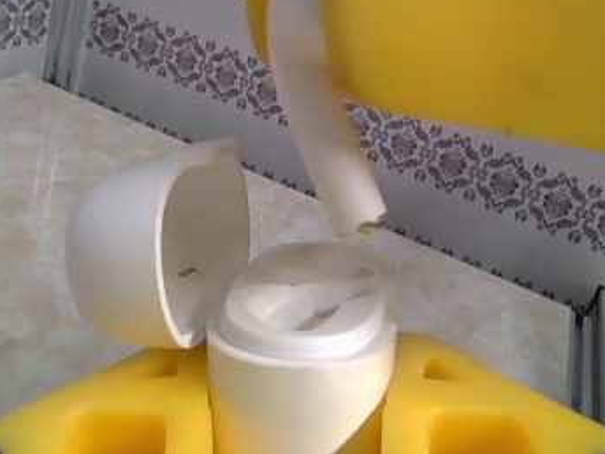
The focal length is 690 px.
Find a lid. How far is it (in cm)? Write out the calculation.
Location: (157, 238)
Opposite edges: (157, 159), (157, 347)
Size in the image = 347 - 159 = 188 px
Real size ≈ 2.1 cm
Depth = focal length · real size / size in the image = 690 · 2.1 / 188 = 7.7 cm
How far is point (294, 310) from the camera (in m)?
0.077
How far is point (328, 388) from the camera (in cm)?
6.9
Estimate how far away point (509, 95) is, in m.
0.064
